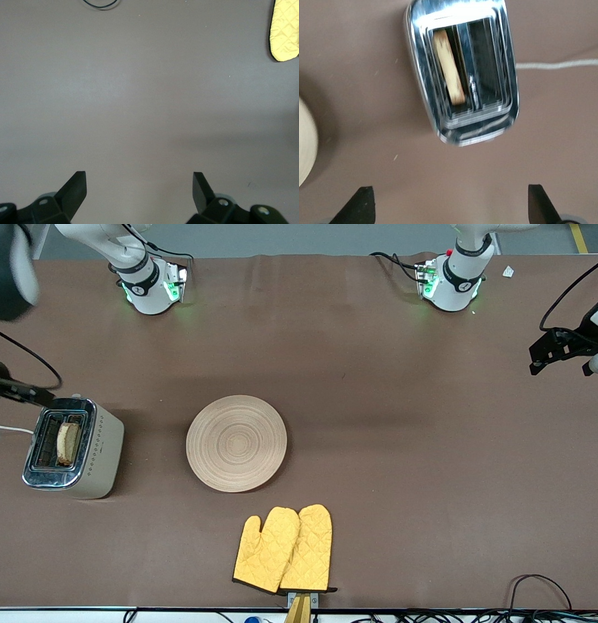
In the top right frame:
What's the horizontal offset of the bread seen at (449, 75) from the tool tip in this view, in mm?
It comes to 17 mm to the left.
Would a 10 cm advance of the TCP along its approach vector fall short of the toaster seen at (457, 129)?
Yes
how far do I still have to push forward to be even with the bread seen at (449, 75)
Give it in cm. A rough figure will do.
About 24 cm.
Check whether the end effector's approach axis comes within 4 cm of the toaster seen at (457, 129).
Yes
